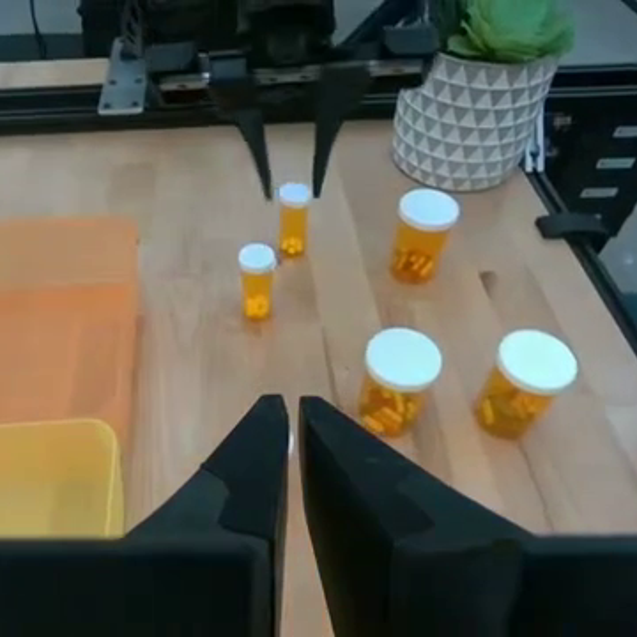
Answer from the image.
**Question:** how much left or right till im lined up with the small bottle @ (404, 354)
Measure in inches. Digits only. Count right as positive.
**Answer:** 3.4

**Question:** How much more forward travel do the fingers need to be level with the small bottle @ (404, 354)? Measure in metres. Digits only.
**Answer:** 0.222

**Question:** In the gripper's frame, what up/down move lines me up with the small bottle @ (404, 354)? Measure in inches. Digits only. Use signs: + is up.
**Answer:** -3.2

